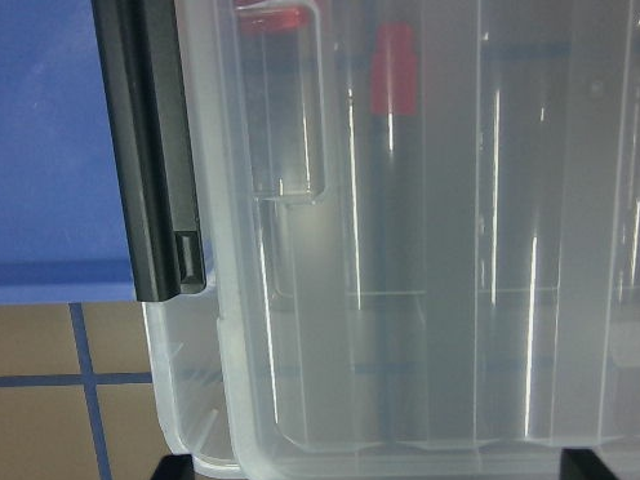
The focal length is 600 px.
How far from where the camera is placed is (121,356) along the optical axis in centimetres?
49.3

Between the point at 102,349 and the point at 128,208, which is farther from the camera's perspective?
the point at 102,349

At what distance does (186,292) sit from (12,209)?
0.792ft

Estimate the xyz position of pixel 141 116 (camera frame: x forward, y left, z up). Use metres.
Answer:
(0.269, 0.080, 0.055)

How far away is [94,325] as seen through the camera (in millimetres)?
486

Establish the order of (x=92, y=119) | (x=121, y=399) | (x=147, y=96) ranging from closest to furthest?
(x=147, y=96) < (x=92, y=119) < (x=121, y=399)

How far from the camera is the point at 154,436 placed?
1.684 feet

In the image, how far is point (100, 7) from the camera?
10.12 inches

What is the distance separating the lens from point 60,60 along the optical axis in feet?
1.41

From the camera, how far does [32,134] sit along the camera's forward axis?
44.5 cm

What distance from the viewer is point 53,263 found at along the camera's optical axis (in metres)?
0.47

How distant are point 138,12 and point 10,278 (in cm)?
28.5

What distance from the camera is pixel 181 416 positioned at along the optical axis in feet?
1.04

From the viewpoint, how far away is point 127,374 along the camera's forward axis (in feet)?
1.63

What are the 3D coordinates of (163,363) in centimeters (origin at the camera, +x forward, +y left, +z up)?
(30.7, 8.0, -6.3)

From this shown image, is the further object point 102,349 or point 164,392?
point 102,349

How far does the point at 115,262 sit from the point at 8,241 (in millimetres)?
84

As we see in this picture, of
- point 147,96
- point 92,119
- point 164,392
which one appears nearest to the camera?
point 147,96

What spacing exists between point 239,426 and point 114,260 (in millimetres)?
210

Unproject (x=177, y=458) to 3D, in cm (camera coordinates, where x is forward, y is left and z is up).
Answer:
(14.0, 3.4, -5.1)

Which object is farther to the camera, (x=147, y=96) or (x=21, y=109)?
(x=21, y=109)

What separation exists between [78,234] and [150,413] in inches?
6.44

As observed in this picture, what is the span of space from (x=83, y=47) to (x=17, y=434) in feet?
1.09
